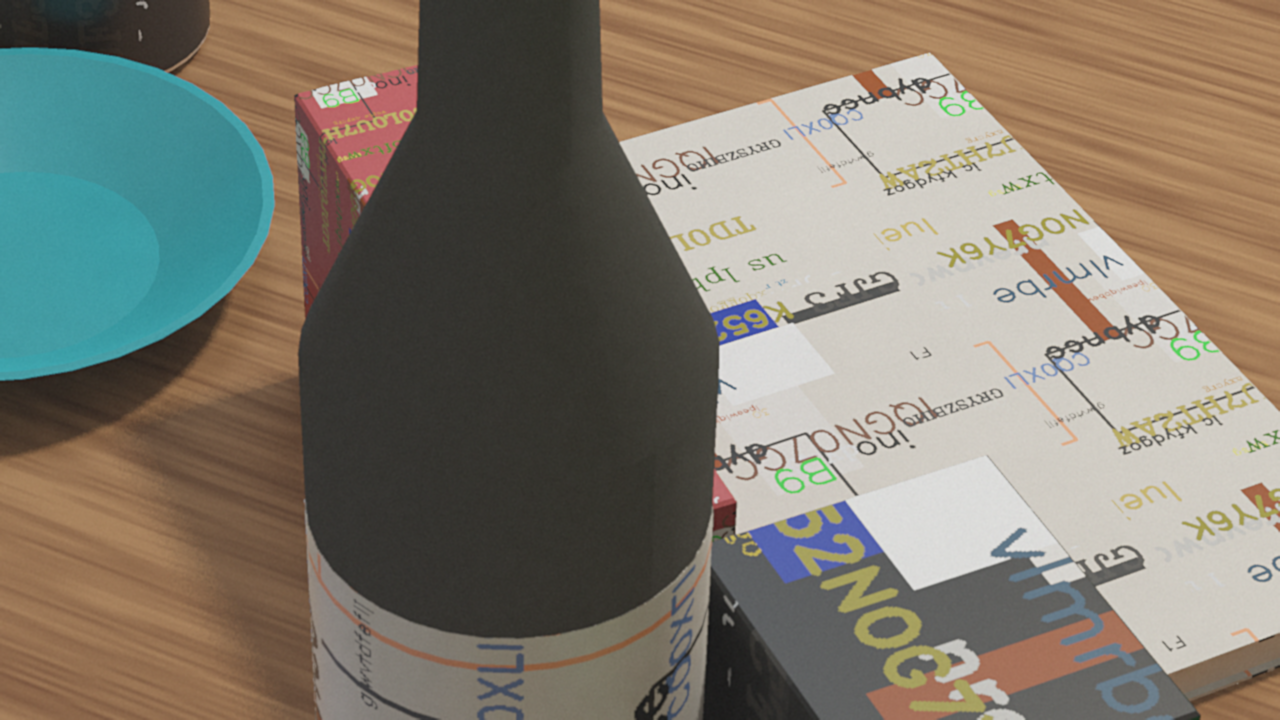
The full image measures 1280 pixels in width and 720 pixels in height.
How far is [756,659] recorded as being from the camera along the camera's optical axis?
2.212 ft

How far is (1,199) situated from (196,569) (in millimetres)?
154

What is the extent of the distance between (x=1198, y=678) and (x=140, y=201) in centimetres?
31.9

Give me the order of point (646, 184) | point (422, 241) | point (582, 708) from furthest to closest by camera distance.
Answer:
point (646, 184) > point (582, 708) > point (422, 241)

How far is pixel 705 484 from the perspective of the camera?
2.097 ft

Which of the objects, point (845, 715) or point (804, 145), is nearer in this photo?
point (845, 715)

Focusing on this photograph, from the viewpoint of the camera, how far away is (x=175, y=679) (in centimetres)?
82.8

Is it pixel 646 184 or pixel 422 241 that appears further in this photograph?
pixel 646 184

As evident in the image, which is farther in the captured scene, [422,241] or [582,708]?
[582,708]

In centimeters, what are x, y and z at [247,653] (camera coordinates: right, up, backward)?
(-9.3, -7.0, -83.5)

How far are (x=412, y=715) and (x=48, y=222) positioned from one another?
0.343 meters

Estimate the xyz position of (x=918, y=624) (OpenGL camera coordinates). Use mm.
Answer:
(53, -51, -674)

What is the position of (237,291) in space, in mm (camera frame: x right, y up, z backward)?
(-107, 18, -938)

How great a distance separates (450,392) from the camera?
601 millimetres

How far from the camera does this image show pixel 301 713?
82.1cm

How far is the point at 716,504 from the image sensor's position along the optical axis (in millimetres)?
747

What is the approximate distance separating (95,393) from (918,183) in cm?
23.0

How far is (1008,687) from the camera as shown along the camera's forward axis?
0.662 meters

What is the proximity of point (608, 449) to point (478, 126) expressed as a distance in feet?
0.207

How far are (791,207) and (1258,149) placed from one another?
0.143 m

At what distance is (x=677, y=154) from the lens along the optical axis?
3.174 feet

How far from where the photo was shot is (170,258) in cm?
93.9

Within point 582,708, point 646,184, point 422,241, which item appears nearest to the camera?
point 422,241
